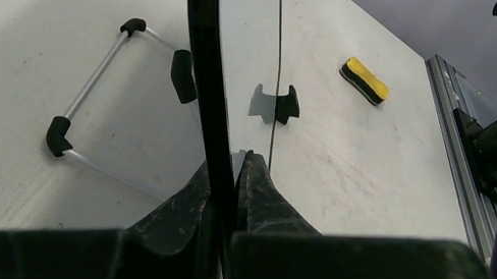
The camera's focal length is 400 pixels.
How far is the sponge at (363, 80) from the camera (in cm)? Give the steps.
Physical size ~ 7.2 cm
Edges: (345, 63), (384, 100)
Size in the image = sqrt((384 - 345)**2 + (100 - 63)**2) = 54 px
Depth = focal length * physical size / size in the image = 400 * 7.2 / 54 = 53.3 cm
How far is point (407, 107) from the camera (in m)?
0.606
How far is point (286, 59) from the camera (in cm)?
47.4
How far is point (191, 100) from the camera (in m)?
0.336
